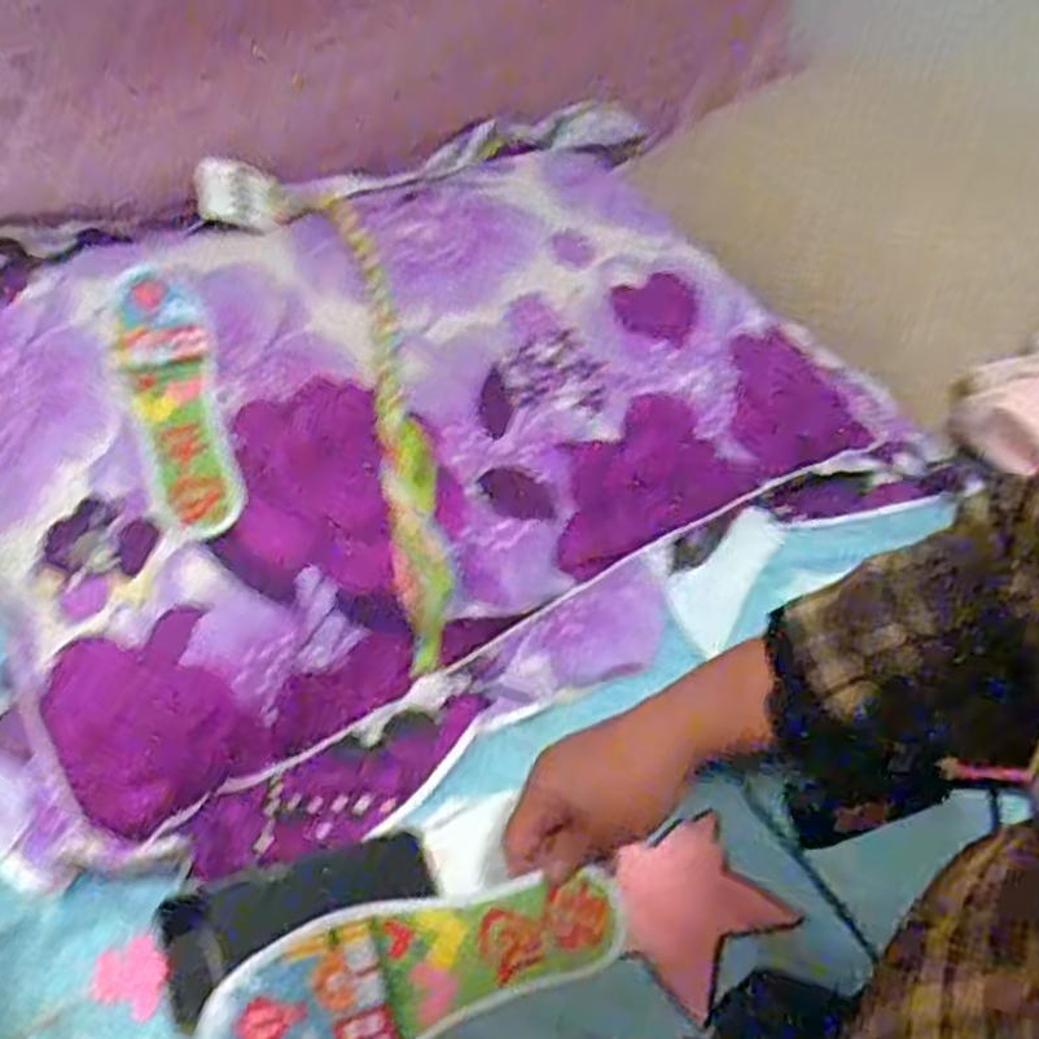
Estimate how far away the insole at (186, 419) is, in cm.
62.7
